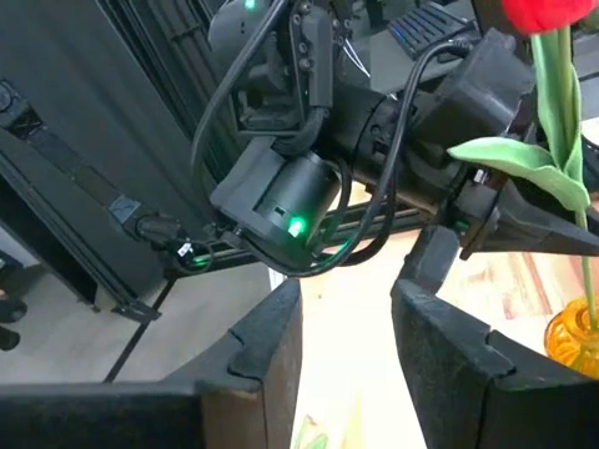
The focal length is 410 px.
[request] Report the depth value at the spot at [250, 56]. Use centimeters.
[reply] 21.3 centimeters
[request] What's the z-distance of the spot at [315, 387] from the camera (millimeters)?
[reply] 434 millimeters
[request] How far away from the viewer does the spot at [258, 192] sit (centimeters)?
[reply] 23.7 centimeters
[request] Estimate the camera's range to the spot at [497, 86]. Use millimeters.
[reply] 195 millimeters
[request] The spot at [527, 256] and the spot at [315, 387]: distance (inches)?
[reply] 11.1 inches
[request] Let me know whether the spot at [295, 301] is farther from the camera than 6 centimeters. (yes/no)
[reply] yes
